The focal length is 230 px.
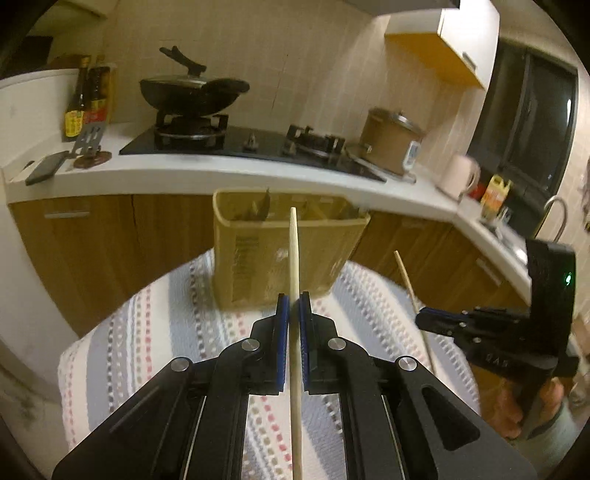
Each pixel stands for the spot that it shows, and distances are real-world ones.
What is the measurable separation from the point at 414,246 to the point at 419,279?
0.787ft

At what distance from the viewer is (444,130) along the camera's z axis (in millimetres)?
1028

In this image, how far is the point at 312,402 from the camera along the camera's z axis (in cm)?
21.9

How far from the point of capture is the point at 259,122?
34.45 inches

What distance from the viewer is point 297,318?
115mm

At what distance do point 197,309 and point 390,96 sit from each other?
1.289m

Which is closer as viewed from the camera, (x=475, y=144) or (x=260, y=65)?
(x=260, y=65)

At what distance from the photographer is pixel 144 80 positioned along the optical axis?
36.9cm

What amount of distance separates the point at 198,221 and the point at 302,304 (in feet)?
1.312

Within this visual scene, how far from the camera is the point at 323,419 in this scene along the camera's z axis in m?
0.203

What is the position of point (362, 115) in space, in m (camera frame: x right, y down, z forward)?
(0.347, -0.664, 0.992)

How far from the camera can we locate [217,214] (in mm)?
210

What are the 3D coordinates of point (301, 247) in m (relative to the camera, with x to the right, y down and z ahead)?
(0.007, 0.003, 0.256)

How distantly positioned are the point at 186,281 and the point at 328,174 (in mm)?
397

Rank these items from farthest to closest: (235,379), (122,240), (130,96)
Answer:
(130,96)
(122,240)
(235,379)

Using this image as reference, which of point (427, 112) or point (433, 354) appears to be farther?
point (427, 112)

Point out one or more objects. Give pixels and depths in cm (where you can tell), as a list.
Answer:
- striped cloth (155, 332): 23.3 cm
- black wok (192, 92): 40.7 cm
- sink tap (565, 216)
- white kitchen counter (184, 174): 35.9 cm
- tan utensil holder (280, 251): 24.9 cm
- phone (46, 168)

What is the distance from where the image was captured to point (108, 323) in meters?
0.213
